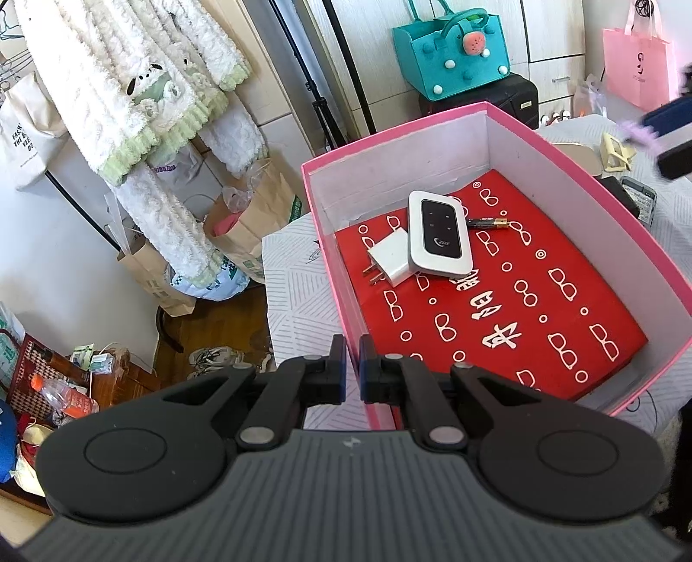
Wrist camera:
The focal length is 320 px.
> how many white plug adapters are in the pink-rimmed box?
There is one white plug adapter in the box.
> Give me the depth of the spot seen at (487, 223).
It's 284 millimetres away.
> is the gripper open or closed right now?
nearly closed, small gap
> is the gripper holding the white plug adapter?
no
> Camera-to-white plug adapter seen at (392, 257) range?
Roughly 286 millimetres.
